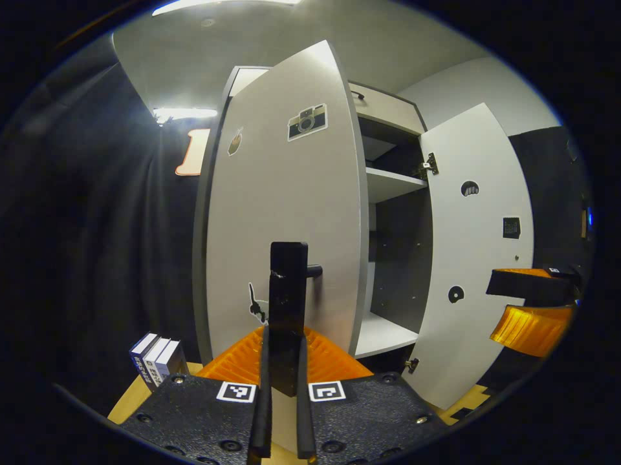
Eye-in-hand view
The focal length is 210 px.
Question: What's the range from the camera to the point at x=269, y=163? Roughly is fine.
Answer: roughly 20 centimeters

Question: Between the black upright door handle at x=288, y=290 and the point at x=201, y=185, what's closest to the camera?
Answer: the black upright door handle at x=288, y=290

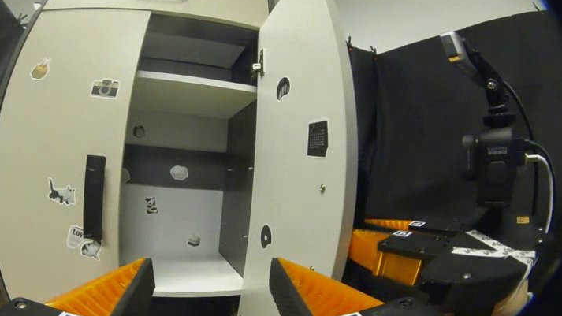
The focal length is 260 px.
Question: What's the range from the camera to the white shelf at x=195, y=91? Roughly is fine.
Answer: roughly 49 centimeters

Question: Between the point at x=369, y=191 and the point at x=288, y=161, what's closest to the camera?
Answer: the point at x=288, y=161

